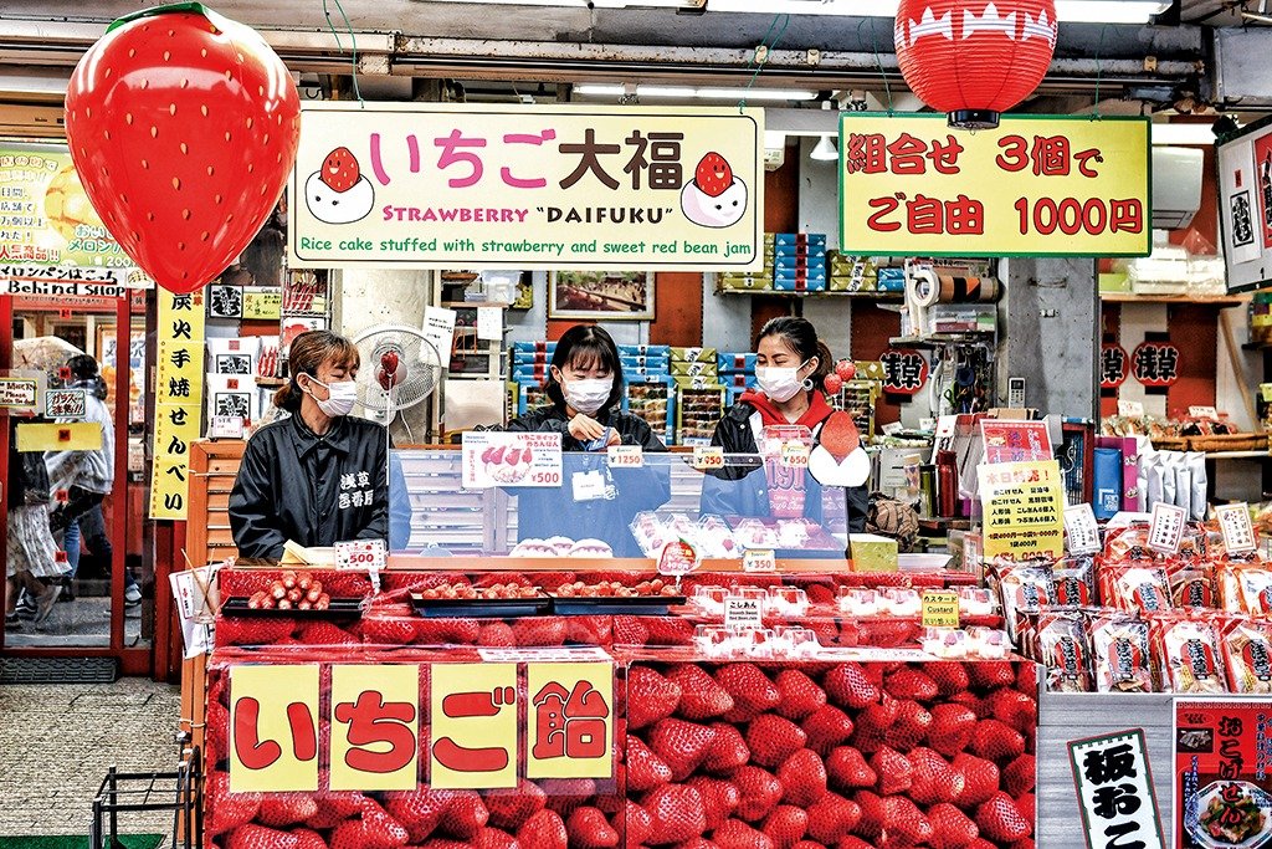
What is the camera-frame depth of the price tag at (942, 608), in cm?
328.9
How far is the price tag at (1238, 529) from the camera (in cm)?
412.5
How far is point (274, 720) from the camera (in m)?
2.88
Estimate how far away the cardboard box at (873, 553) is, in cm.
399.0
